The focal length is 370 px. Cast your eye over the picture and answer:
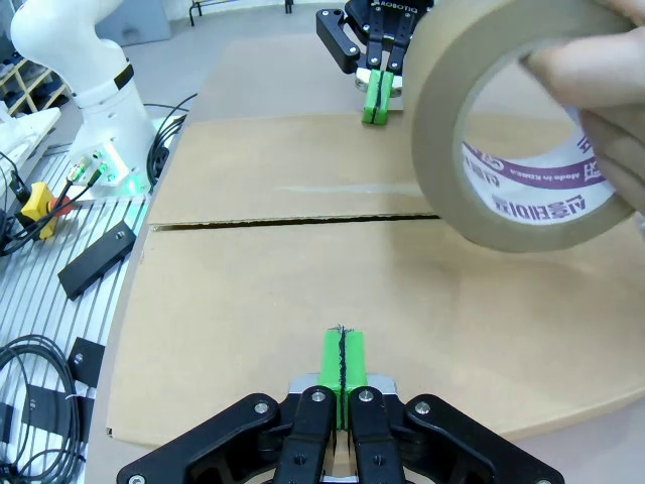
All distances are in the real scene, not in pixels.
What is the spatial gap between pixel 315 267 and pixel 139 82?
2824mm

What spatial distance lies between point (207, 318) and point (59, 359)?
389 mm

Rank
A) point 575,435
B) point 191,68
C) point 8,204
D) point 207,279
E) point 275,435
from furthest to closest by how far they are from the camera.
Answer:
point 191,68 → point 8,204 → point 575,435 → point 207,279 → point 275,435

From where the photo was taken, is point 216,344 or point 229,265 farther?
point 229,265

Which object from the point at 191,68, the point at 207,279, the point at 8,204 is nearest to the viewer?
the point at 207,279

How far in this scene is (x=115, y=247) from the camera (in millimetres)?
508

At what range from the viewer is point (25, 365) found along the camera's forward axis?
1.315 feet

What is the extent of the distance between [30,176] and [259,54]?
62.1 centimetres

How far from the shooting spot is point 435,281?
187 mm

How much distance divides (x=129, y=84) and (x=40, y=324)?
42.5 centimetres

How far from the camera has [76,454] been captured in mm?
329

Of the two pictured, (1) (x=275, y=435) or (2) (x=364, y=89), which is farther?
(2) (x=364, y=89)

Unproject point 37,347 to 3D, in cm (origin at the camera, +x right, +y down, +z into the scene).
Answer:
(-41.3, 14.1, 39.9)

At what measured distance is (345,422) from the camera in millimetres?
103

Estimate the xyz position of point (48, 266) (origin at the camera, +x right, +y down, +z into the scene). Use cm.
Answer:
(-48.1, 2.9, 51.2)

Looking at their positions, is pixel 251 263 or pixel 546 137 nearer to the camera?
pixel 251 263

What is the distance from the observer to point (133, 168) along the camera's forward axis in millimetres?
601

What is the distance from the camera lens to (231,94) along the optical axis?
1.652ft

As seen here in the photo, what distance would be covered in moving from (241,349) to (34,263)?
60.6 cm

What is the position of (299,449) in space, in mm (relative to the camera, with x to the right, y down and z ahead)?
(-6, 48, 79)

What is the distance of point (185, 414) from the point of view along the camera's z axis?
5.55 inches

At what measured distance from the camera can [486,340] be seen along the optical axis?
6.71 inches

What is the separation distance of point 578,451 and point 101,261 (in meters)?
0.635
